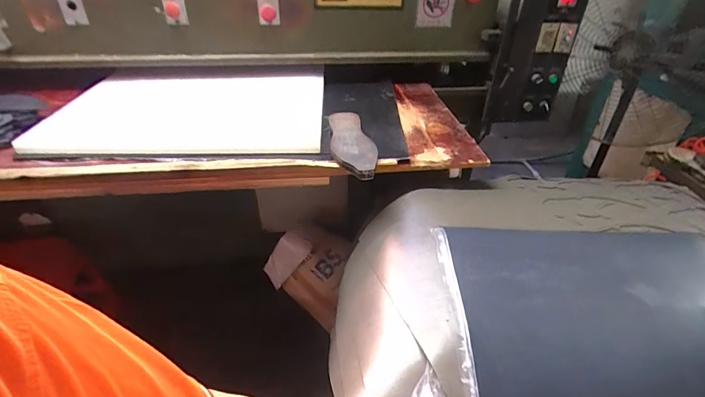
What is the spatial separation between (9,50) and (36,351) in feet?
4.043

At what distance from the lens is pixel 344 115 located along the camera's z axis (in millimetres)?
1024

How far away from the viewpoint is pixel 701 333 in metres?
0.566

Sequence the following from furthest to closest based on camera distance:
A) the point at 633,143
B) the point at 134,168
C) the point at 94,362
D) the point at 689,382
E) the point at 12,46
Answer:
the point at 633,143 → the point at 12,46 → the point at 134,168 → the point at 689,382 → the point at 94,362

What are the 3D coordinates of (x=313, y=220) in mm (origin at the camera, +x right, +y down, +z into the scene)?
(-176, 100, 1653)

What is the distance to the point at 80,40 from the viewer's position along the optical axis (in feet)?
3.441

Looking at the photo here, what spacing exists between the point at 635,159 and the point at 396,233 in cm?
131.6

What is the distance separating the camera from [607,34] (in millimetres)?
1460

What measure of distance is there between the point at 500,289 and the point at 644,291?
0.784 ft

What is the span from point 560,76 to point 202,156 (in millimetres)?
1241

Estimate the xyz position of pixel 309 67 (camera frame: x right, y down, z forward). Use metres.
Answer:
(-0.141, -0.433, 1.222)

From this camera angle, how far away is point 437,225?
77.9 cm

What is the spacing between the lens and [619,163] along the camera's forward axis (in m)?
1.586

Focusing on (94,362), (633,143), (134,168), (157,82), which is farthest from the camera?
(633,143)

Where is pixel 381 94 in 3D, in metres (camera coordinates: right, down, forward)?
(0.101, -0.357, 1.278)

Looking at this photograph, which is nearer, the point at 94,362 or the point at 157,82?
the point at 94,362

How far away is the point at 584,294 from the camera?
0.612 metres

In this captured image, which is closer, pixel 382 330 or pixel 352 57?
pixel 382 330

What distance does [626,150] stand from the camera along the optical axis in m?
1.546

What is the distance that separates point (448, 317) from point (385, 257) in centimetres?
20.9

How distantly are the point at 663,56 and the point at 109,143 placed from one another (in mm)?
2122

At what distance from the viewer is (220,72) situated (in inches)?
47.33

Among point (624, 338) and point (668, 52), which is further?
point (668, 52)
